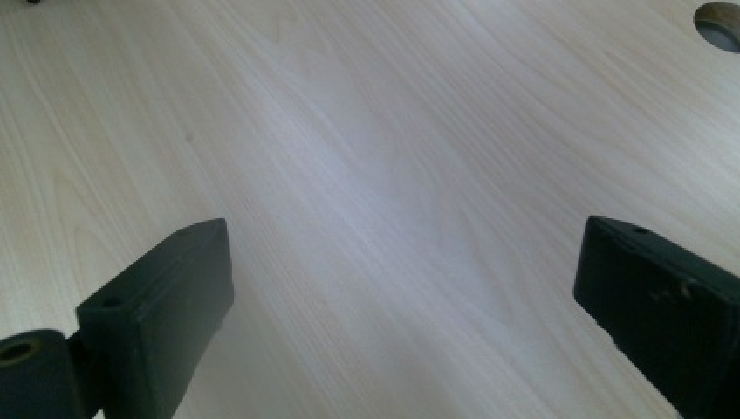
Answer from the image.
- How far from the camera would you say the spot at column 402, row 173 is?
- Approximately 230 mm.
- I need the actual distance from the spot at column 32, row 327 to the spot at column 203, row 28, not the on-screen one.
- Estimated: 214 mm.
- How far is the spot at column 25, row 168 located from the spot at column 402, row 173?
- Roughly 232 mm.
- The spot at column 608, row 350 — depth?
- Roughly 196 mm.
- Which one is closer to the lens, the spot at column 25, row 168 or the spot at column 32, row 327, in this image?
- The spot at column 32, row 327 is closer to the camera.
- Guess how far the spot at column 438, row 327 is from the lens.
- Close to 200 mm.
